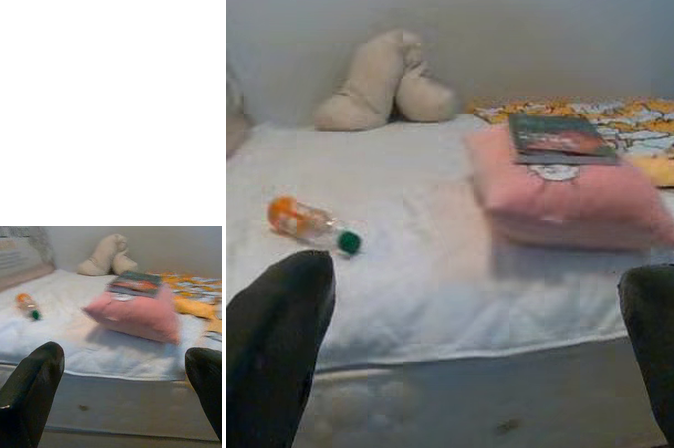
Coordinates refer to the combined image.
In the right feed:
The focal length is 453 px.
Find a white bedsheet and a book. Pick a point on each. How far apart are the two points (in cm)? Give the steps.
White bedsheet: at (417, 259), depth ≈ 65.2 cm
Book: at (559, 135), depth ≈ 69.3 cm
Offset in the image plane ≈ 28.6 cm
Depth offset = 69.3 - 65.2 = 4.1 cm
Straight-line distance = √(offset in the image plane² + depth offset²) = √(28.6² + 4.1²) = 28.9 cm
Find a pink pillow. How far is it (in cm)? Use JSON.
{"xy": [571, 188], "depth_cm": 58.1}
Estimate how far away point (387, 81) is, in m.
1.469
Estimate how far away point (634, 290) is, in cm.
9.7
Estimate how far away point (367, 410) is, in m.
0.576
